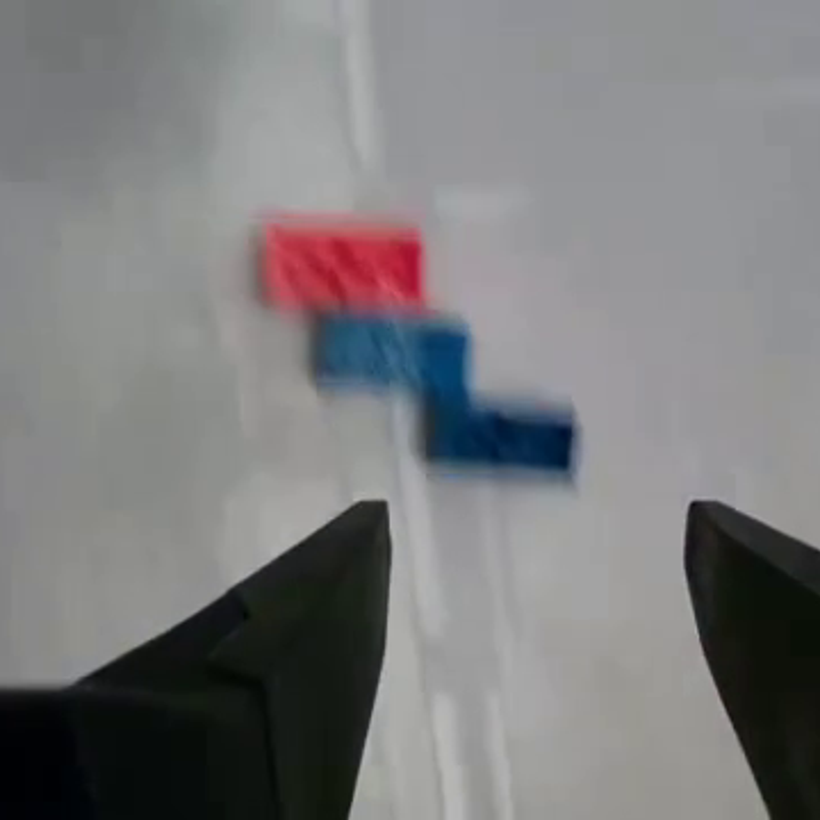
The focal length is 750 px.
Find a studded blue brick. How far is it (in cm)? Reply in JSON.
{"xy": [379, 351], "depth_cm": 30.3}
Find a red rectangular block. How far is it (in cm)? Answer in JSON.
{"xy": [342, 263], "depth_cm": 29.9}
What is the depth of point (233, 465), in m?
0.307
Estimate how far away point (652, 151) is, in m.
0.372
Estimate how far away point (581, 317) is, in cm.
35.9
